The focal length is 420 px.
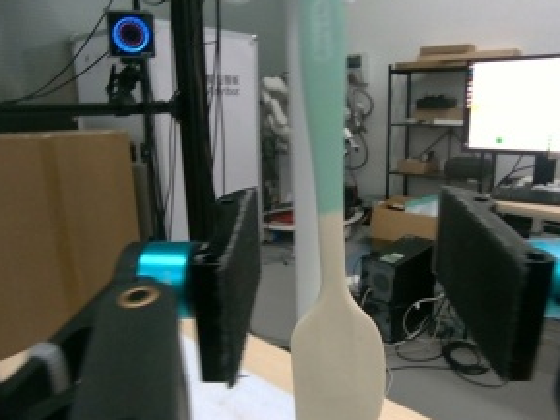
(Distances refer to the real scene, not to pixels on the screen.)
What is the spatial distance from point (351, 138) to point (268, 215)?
839mm

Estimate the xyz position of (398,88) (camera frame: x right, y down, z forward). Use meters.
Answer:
(0.918, -0.946, 3.194)

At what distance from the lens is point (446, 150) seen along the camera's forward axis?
10.027 ft

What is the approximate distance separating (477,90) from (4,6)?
2.689 metres

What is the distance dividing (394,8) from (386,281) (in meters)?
2.322

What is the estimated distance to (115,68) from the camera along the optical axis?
4.288 ft

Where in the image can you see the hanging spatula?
[332,264]

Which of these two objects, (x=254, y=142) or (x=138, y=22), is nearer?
(x=138, y=22)

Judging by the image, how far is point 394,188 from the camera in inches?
132.08

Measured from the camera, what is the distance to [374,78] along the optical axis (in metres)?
3.264

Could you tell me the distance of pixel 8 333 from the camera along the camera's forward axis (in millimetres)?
1782

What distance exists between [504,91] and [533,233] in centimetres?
58.4

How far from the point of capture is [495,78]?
1.518m

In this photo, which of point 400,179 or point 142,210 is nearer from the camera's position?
point 142,210

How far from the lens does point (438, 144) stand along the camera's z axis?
10.150ft

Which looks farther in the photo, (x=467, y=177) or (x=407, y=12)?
(x=407, y=12)

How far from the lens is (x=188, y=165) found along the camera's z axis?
1.497 metres

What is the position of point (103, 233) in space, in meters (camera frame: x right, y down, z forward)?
(-0.813, 0.107, 2.005)
